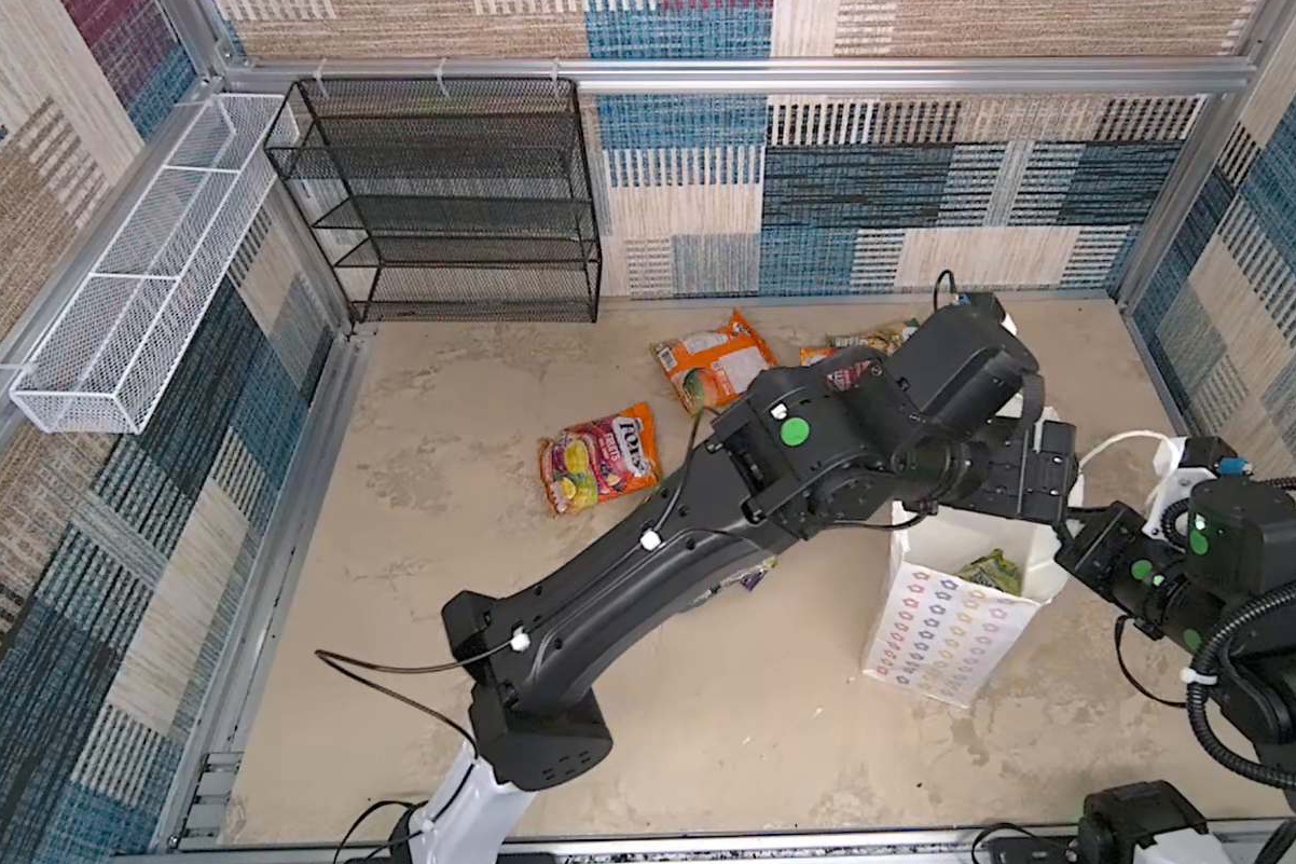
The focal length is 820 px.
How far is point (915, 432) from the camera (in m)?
0.437
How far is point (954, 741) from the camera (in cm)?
84.0
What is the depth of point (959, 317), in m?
0.432
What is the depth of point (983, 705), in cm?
86.3
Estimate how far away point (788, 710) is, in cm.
85.9
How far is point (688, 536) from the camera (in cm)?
42.9
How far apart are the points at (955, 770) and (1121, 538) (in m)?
0.348
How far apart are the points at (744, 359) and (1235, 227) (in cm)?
64.7
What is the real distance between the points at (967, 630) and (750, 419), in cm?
39.5
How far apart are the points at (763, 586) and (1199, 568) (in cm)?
49.6
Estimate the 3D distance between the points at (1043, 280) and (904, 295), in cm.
21.7
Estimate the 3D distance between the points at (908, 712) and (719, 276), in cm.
67.0
